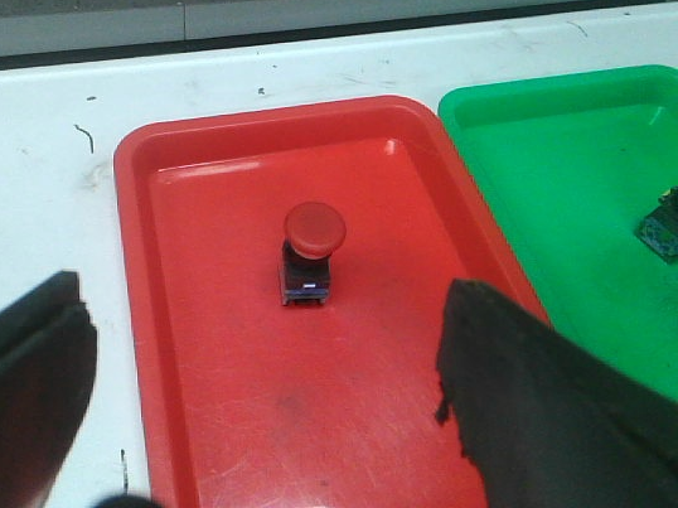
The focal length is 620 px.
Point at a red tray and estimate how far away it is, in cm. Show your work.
Location: (279, 406)
Edge pixels: (135, 335), (532, 289)
Apparent span = √((532 - 135)² + (335 - 289)²) = 400 px
Actual span ≈ 25.9 cm
Depth = focal length · actual span / apparent span = 620 · 25.9 / 400 = 40.1 cm
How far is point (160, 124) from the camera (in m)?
0.478
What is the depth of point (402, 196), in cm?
48.9
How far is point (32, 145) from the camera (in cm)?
49.3
